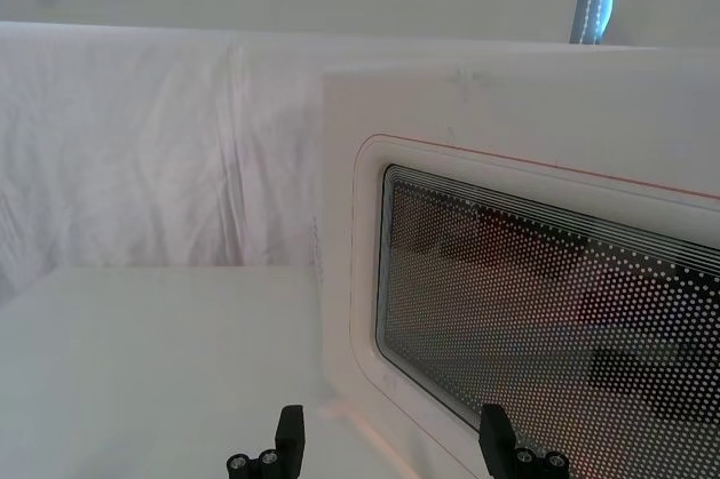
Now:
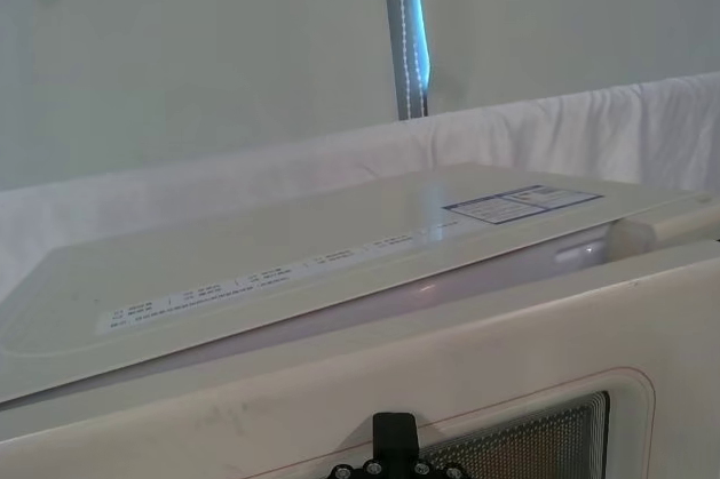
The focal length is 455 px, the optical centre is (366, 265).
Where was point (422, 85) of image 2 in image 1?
[599, 30]
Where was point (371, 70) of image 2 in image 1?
[554, 9]
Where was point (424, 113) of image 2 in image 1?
hidden
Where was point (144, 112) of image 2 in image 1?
[358, 9]
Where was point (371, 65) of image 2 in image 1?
[555, 5]
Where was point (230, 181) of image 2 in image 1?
[435, 60]
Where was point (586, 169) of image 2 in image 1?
out of view
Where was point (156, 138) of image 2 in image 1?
[361, 34]
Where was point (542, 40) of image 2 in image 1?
out of view
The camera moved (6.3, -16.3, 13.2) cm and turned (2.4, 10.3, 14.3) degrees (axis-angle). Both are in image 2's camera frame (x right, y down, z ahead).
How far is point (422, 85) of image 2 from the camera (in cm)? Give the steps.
Same point in image 1: (599, 30)
Lens distortion: small
With the camera's turn undone = (599, 30) rotated by (-2.4, -10.3, -14.3) degrees = (445, 30)
Shift in y = 30 - 85 = -55 px
Pixels from centre = 30 - 265 = -235 px
Depth = (focal length * move down - pixels from centre * move ahead) / shift = (455 * (-16.3) - (-235) * 13.2) / (-55) = (-7416.5 - (-3102)) / (-55) = -4314.5 / (-55) = 78.4 cm
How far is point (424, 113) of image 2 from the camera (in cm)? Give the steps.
Same point in image 1: hidden, so can't triangulate
Estimated depth ≈ 80.1 cm
